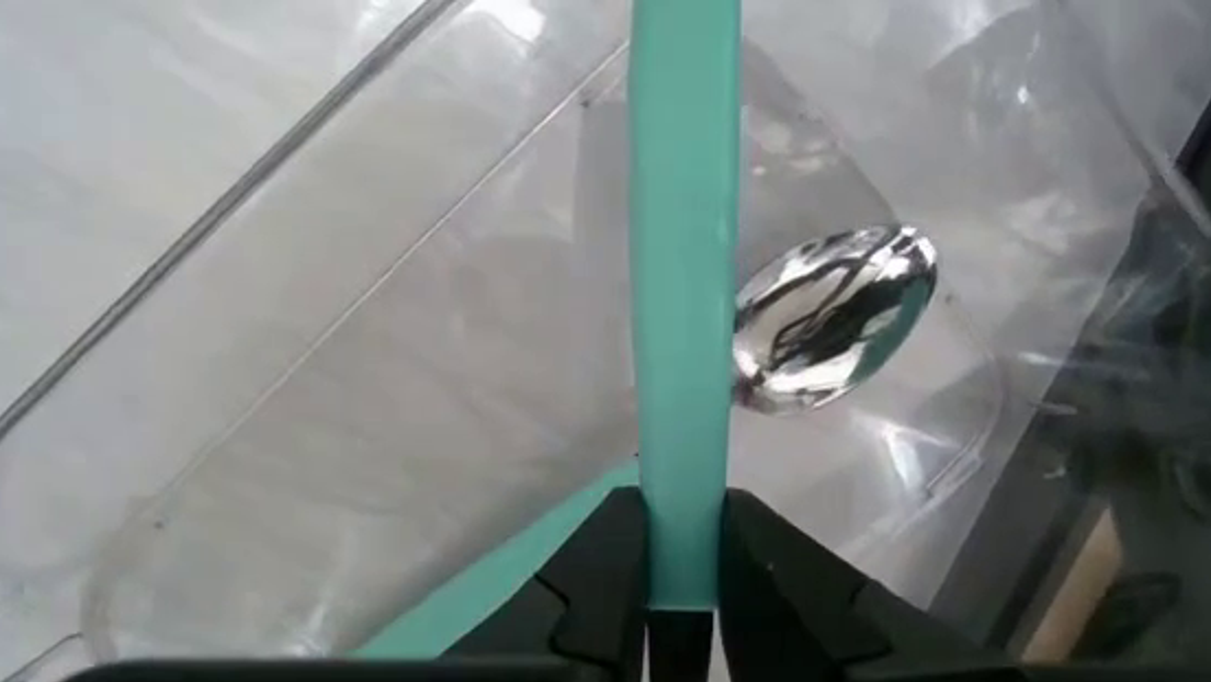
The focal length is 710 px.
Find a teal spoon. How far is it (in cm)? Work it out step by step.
Pixel: (685, 264)
Edges: (639, 393), (728, 395)
Size in the image = √((728 - 639)² + (395 - 393)²) = 89 px
Physical size ≈ 1.2 cm
Depth = focal length · physical size / size in the image = 710 · 1.2 / 89 = 9.6 cm
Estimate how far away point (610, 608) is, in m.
0.068
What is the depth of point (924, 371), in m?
0.198
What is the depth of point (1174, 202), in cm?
19.6
